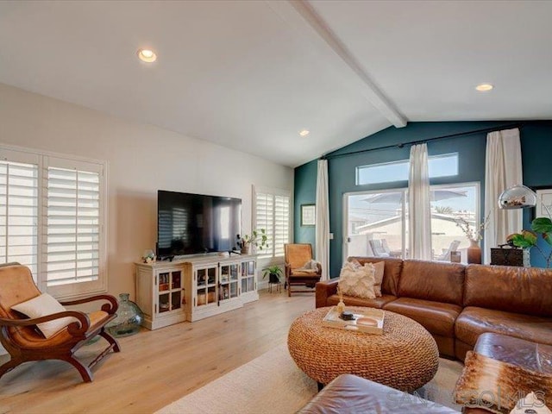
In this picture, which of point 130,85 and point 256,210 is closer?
point 130,85

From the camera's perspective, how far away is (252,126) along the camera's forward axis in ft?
15.2

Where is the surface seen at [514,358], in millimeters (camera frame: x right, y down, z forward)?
(1513, 961, 1871)

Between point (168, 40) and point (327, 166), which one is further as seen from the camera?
point (327, 166)

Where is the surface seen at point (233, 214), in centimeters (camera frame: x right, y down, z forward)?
(-72, 12, 495)

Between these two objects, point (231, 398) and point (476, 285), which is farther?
point (476, 285)

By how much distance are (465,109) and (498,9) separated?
235cm

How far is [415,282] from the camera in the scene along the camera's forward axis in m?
3.55

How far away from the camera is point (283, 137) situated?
17.0 feet

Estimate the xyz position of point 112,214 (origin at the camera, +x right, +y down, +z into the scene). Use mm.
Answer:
(-2072, 93, 3738)

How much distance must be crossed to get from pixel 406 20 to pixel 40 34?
304cm

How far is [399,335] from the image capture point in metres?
2.16

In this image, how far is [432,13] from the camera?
2.22m

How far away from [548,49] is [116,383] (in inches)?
175

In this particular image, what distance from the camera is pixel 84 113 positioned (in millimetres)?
3508

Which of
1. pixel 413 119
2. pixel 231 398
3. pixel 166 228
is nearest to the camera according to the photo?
pixel 231 398

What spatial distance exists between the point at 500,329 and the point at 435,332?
539mm

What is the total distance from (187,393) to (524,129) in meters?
5.28

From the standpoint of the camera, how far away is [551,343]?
2.19 m

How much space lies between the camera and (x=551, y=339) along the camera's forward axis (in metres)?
2.23

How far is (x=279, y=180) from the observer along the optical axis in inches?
252

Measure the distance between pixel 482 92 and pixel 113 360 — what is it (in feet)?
16.0

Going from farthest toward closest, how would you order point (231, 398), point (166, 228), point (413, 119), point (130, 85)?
point (413, 119) → point (166, 228) → point (130, 85) → point (231, 398)
